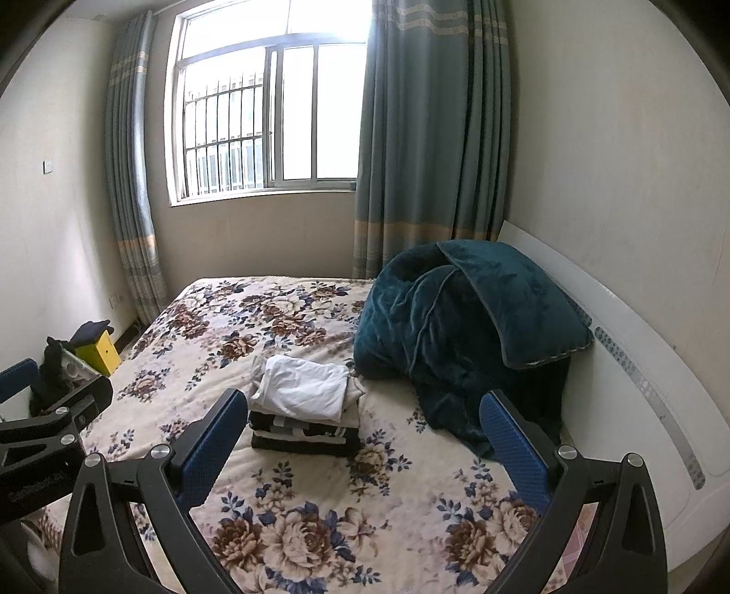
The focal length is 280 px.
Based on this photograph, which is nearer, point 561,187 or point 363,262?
point 561,187

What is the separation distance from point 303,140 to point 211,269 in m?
1.126

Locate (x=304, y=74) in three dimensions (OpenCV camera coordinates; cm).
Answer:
(-37.2, -150.6, 129.3)

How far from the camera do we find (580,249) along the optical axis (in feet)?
2.844

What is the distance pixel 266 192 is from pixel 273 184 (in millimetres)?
112

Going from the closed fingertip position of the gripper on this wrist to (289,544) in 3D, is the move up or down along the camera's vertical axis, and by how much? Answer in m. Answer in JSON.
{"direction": "down", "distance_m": 0.531}

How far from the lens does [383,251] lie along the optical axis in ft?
5.503

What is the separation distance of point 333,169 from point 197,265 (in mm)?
1219

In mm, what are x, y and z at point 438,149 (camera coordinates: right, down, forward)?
(436, -921, 1381)

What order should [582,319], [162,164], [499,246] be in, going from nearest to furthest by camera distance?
[582,319]
[499,246]
[162,164]

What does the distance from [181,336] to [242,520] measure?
0.927 m

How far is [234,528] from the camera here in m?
0.486

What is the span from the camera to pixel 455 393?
80.7cm

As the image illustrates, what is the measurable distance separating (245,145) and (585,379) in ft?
7.624

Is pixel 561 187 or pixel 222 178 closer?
pixel 561 187

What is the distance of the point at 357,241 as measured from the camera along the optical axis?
1672 millimetres

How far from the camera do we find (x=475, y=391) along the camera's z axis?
0.786 meters

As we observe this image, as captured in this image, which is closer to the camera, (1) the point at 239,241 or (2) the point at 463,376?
(2) the point at 463,376

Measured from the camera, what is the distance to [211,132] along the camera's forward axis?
1.532 metres

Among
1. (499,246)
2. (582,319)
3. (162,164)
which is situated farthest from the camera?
(162,164)

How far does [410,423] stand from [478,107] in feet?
5.377

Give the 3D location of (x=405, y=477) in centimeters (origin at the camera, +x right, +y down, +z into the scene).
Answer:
(11.8, 45.8, 66.1)

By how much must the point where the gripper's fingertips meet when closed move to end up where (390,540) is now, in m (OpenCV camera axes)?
(0.066, 0.520, 0.373)

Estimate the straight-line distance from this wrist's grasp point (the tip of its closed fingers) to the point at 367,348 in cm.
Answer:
84.5

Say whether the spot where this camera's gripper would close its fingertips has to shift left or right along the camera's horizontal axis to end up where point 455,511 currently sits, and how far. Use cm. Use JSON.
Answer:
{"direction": "right", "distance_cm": 24.0}

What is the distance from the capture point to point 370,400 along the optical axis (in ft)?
2.928

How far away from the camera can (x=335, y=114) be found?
4.723ft
